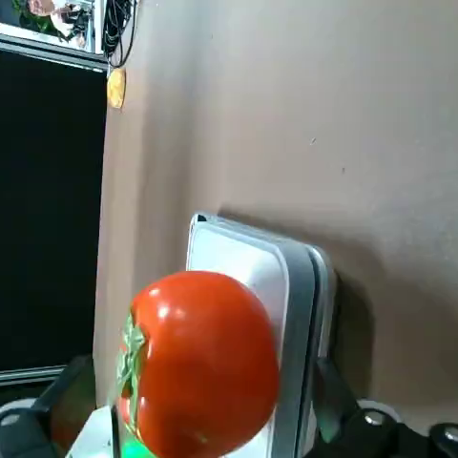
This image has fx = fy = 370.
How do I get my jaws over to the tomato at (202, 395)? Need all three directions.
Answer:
Left by 0.0 cm, down by 0.4 cm, back by 2.0 cm
